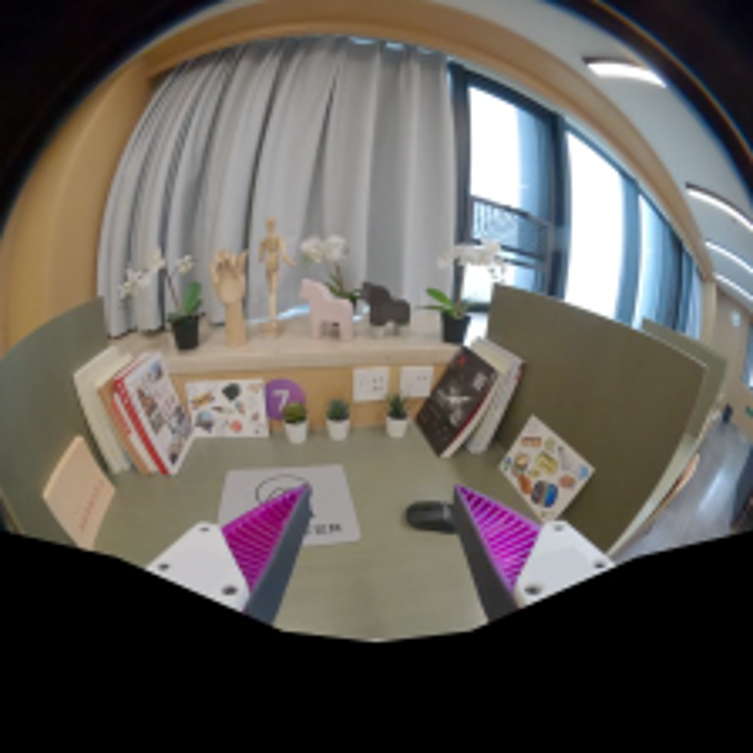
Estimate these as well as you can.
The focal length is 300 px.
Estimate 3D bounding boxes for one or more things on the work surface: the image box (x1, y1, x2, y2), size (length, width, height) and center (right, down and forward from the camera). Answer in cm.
- black computer mouse: [407, 501, 457, 534], [8.7, 4.7, 3.8], [9.6, 24.7, 46.8] cm

